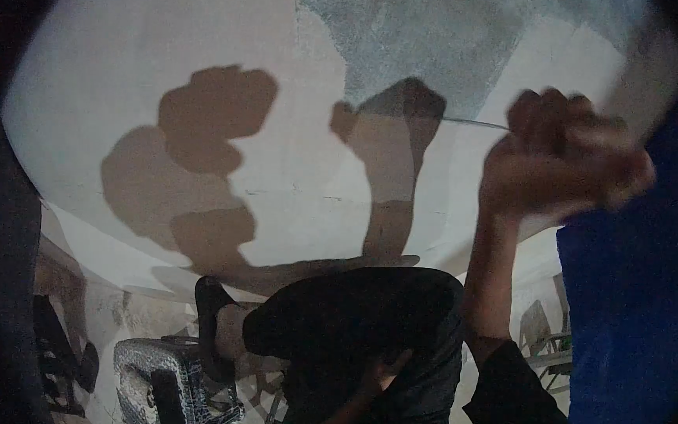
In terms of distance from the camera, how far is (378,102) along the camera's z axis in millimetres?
184

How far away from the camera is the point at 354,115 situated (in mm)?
195

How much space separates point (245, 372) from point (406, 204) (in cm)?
92.0

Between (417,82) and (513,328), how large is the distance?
1.572 meters

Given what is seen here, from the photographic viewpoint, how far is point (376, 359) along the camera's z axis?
0.391 m

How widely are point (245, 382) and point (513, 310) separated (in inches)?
60.03

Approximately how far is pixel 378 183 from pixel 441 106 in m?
0.118

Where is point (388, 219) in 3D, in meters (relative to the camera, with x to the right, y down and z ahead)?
(0.072, 0.010, 0.348)

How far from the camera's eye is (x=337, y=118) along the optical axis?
0.197 meters

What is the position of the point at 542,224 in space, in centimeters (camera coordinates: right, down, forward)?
(47.3, 2.5, 41.5)

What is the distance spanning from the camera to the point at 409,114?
194 mm

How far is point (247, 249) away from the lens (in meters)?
0.402

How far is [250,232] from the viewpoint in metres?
0.353

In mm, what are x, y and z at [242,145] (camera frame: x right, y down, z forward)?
(-93, -64, 213)

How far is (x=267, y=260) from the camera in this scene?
43.1cm

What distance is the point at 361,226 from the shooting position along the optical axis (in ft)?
1.177
